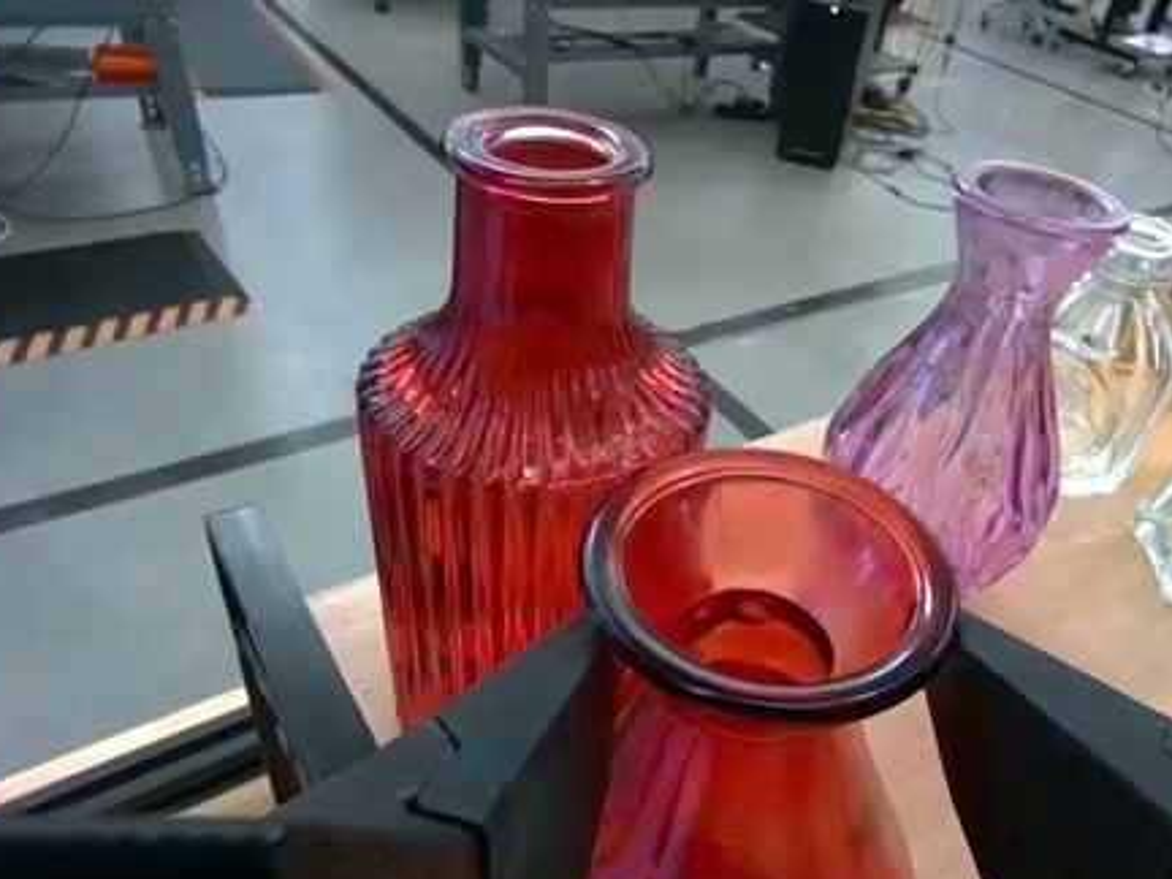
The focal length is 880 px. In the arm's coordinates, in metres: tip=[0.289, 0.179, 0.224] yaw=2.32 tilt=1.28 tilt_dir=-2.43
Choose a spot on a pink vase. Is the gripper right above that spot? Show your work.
Pink vase: at (972, 381)
Spot straight below the gripper: (786, 649)
Error right in the image ≈ 0.051 m
Error up in the image ≈ 0.097 m
Image right, in the arm's axes = (cos(yaw), sin(yaw)) = (cos(2.32), sin(2.32)) = (-0.681, 0.732)
Image up, in the arm's axes = (-sin(yaw), cos(yaw)) = (-0.732, -0.681)
Move = error right · image right + error up · image up = 0.051 · (-0.681, 0.732) + 0.097 · (-0.732, -0.681) = (-0.106, -0.029) m
New position = tip + move = (0.289, 0.179) + (-0.106, -0.029) = (0.183, 0.150) m
Distance to move = √((-0.106)² + (-0.029)²) = 0.110 m
Lined up (within 0.02 m)? 0.110 ≥ 0.02, so no
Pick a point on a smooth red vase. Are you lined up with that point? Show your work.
Smooth red vase: at (750, 712)
Spot straight below the gripper: (786, 649)
Error right in the image ≈ -0.007 m
Error up in the image ≈ -0.019 m
Image right, in the arm's axes = (cos(yaw), sin(yaw)) = (cos(2.32), sin(2.32)) = (-0.681, 0.732)
Image up, in the arm's axes = (-sin(yaw), cos(yaw)) = (-0.732, -0.681)
Move = error right · image right + error up · image up = -0.007 · (-0.681, 0.732) + (-0.019) · (-0.732, -0.681) = (0.019, 0.008) m
New position = tip + move = (0.289, 0.179) + (0.019, 0.008) = (0.308, 0.187) m
Distance to move = √(0.019² + 0.008²) = 0.021 m
Lined up (within 0.02 m)? 0.021 ≥ 0.02, so no
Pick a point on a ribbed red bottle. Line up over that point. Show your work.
Ribbed red bottle: at (524, 408)
Spot straight below the gripper: (786, 649)
Error right in the image ≈ -0.039 m
Error up in the image ≈ 0.038 m
Image right, in the arm's axes = (cos(yaw), sin(yaw)) = (cos(2.32), sin(2.32)) = (-0.681, 0.732)
Image up, in the arm's axes = (-sin(yaw), cos(yaw)) = (-0.732, -0.681)
Move = error right · image right + error up · image up = -0.039 · (-0.681, 0.732) + 0.038 · (-0.732, -0.681) = (-0.001, -0.054) m
New position = tip + move = (0.289, 0.179) + (-0.001, -0.054) = (0.288, 0.125) m
Distance to move = √((-0.001)² + (-0.054)²) = 0.054 m
Lined up before moving (within 0.02 m)? 0.054 ≥ 0.02, so no
